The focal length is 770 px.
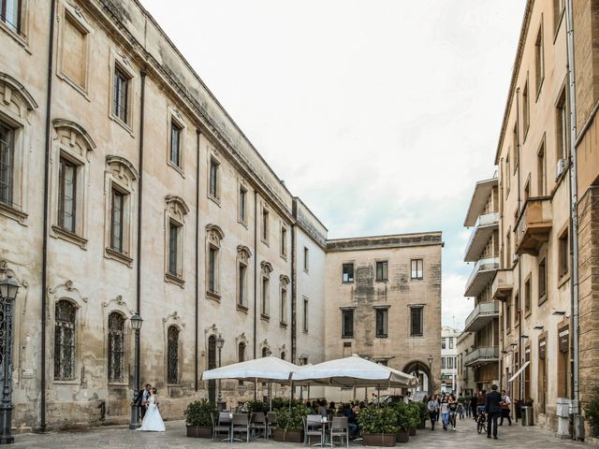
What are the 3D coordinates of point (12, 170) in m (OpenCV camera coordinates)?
(-6.52, -1.22, 17.56)

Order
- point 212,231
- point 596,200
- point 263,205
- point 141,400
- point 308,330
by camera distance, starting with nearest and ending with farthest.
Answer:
point 596,200
point 141,400
point 212,231
point 263,205
point 308,330

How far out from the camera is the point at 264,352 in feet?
127

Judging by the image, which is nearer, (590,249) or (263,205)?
(590,249)

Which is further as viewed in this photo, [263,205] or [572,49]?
[263,205]

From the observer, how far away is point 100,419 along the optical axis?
68.6ft

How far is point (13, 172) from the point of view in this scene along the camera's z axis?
17.6 metres

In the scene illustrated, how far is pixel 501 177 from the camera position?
40219 mm

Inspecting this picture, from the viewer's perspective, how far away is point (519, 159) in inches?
1211

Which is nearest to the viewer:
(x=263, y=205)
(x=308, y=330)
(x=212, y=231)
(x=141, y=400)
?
(x=141, y=400)

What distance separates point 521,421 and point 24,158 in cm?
1995

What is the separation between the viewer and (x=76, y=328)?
789 inches

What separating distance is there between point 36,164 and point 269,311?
23.1m

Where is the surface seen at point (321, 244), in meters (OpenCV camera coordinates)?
(1.52, 1.39, 53.28)

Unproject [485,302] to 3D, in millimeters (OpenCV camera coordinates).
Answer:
(11585, 4873, 48219)

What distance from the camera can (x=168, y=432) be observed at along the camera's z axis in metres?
20.9

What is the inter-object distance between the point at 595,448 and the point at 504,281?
1791 centimetres

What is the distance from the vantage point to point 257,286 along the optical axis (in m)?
38.2

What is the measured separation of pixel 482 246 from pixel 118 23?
104 ft

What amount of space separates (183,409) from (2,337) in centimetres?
1187

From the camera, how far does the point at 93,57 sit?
70.9 ft

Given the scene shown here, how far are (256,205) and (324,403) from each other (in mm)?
17228

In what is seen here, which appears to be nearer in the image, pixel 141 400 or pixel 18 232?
pixel 18 232
